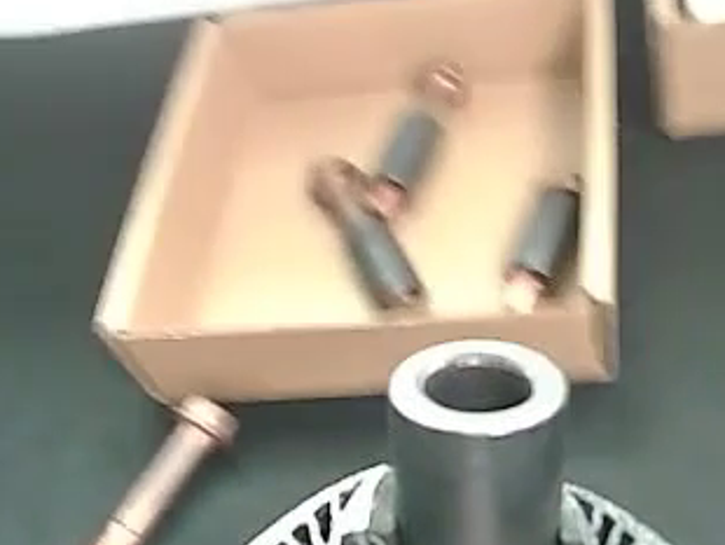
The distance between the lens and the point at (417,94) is 42.9 centimetres.
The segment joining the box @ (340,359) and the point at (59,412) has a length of 10.9 centimetres.
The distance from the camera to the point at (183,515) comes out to 33.5 centimetres.
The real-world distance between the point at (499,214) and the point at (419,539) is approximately 26.8 centimetres.
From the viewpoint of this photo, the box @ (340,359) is 32.5 centimetres away.
